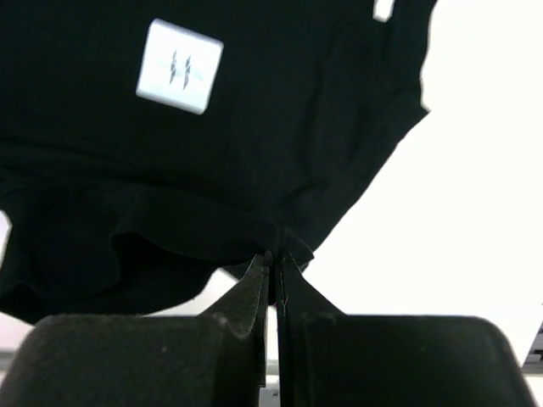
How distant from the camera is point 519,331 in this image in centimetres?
36.1

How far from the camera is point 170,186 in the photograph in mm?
252

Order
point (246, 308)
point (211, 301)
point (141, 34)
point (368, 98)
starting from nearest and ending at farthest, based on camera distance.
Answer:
point (246, 308) < point (141, 34) < point (368, 98) < point (211, 301)

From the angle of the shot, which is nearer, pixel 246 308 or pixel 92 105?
pixel 246 308

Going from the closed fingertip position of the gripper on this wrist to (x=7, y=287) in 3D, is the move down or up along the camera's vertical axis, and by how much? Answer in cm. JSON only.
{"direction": "down", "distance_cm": 3.0}

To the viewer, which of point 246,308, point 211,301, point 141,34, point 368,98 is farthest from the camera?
point 211,301

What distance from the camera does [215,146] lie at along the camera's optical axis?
0.831ft

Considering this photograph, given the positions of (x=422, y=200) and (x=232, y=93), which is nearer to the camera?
(x=232, y=93)

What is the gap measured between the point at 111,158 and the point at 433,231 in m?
0.280

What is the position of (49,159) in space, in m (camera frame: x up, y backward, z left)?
(0.033, -0.234, 0.160)

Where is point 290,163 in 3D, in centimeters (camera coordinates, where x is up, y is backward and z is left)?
(3.4, -26.4, -1.2)

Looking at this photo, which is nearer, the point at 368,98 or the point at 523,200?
the point at 368,98

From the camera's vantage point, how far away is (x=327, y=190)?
0.273 metres

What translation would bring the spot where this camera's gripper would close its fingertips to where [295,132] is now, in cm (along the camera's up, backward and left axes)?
(8.0, -11.2, -1.8)

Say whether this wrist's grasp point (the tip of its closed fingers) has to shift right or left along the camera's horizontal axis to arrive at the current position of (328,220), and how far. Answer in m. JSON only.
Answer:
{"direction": "right", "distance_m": 0.047}

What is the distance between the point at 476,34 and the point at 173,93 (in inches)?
9.38

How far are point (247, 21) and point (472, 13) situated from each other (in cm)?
17.3

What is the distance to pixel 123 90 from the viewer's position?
0.774ft

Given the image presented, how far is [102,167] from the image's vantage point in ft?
0.792

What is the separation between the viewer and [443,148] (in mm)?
283

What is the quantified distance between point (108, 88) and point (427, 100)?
0.800ft

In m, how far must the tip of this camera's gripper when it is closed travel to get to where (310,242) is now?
0.141

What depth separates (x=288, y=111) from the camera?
0.838ft

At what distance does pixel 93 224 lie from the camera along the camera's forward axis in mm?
238

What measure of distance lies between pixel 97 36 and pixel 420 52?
233mm

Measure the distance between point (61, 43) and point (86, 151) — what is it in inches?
2.84

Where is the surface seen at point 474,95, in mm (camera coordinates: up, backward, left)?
(91, -273, -165)
